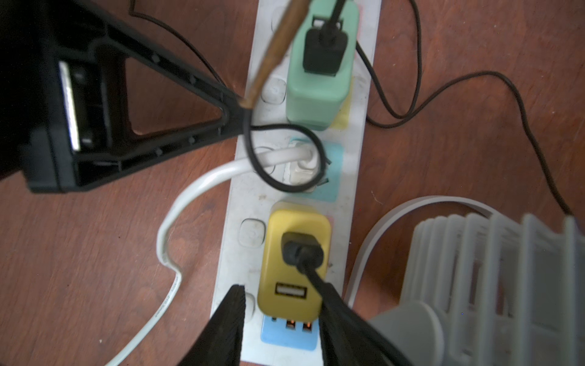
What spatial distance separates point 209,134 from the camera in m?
0.11

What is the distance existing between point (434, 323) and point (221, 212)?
0.13m

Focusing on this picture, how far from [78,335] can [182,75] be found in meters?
0.19

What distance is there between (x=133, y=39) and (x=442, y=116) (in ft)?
0.64

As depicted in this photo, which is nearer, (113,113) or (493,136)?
(113,113)

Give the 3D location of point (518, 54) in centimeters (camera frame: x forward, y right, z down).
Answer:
(15.5, 17.7, -8.9)

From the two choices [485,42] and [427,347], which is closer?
[427,347]

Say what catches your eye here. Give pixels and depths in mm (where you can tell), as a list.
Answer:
- yellow cube adapter (294, 222)
- long white plastic power strip (244, 195): 144 mm
- thin black cable (251, 145)

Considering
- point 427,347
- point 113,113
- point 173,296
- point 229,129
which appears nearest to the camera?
point 427,347

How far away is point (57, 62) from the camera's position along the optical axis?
7.1 cm

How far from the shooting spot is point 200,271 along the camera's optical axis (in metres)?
0.15

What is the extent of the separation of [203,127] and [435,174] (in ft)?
0.54

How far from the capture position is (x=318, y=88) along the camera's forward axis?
3.49 inches

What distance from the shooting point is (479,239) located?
7.3 cm

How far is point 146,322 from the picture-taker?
15.0 centimetres

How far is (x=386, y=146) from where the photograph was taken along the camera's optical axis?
0.503ft

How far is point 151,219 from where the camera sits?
0.15 m

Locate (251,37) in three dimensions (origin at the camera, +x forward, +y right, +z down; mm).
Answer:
(157, -26, -103)
